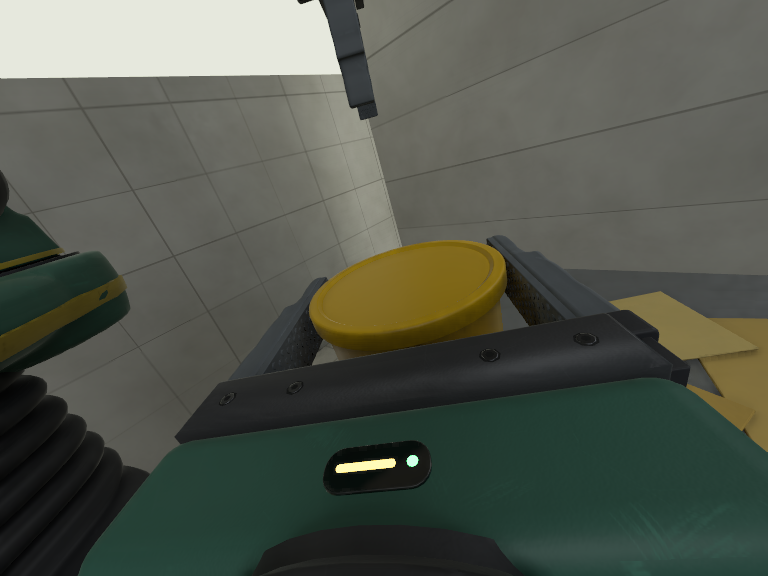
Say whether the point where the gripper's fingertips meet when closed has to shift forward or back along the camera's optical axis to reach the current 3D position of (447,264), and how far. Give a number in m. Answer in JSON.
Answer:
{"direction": "back", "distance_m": 0.034}

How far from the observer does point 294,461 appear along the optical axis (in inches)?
2.10

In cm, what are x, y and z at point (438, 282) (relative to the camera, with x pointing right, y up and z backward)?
(2.6, 0.3, -13.4)

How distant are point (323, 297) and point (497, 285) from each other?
0.300ft

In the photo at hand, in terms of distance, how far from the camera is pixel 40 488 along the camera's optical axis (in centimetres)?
27.8

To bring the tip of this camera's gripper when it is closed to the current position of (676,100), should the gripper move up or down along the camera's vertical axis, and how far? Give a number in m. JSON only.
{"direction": "up", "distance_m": 0.573}

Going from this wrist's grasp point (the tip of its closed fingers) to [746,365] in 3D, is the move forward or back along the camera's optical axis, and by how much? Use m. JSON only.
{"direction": "forward", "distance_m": 0.113}

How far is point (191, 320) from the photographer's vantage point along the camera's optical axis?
1.359 metres

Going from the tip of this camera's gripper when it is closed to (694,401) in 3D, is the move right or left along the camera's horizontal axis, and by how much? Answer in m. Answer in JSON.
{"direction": "right", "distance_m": 0.034}

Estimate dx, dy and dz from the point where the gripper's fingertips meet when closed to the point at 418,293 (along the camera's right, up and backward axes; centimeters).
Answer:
(0.1, -1.1, 5.5)

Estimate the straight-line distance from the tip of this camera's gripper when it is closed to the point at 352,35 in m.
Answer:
0.221

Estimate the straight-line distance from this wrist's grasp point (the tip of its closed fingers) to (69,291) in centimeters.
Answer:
35.9

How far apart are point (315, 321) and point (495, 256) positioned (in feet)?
0.305

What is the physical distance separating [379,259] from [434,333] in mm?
96

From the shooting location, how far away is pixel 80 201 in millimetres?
1065

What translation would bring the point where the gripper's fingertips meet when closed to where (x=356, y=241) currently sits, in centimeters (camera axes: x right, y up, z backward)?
(-21.9, 33.6, -188.4)

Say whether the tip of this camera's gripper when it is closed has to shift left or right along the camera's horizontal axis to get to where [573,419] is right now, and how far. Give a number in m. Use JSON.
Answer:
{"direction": "right", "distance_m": 0.016}

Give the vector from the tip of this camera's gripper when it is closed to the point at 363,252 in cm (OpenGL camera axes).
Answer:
(-17.1, 26.2, -194.4)

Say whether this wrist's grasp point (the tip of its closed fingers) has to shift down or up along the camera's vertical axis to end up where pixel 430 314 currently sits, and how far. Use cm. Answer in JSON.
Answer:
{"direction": "down", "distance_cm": 1.9}

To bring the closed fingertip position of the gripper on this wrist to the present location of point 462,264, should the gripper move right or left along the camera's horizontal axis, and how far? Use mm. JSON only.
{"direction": "right", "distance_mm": 26}
